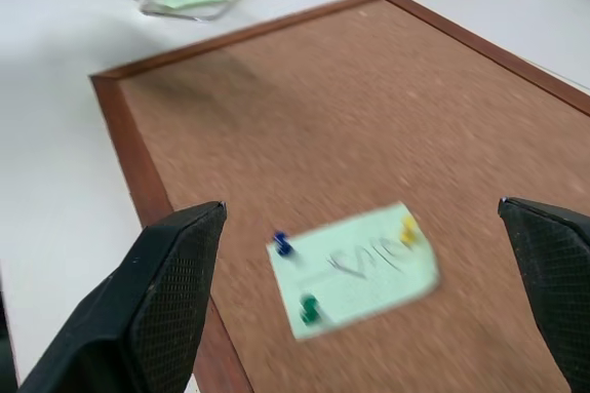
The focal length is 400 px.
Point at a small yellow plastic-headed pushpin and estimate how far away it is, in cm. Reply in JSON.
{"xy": [408, 233], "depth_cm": 20.1}
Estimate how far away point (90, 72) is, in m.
0.34
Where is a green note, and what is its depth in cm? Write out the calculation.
Position in the image: (352, 263)
Edge pixels: (281, 293), (430, 245)
Apparent size = sqrt((430 - 281)^2 + (293 - 245)^2) = 157 px
Actual size: about 7.5 cm
Distance from the camera = focal length * actual size / apparent size = 400 * 7.5 / 157 = 19.1 cm
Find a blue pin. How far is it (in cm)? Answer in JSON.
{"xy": [283, 248], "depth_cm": 19.4}
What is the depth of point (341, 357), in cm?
16.2
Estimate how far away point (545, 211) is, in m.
0.08
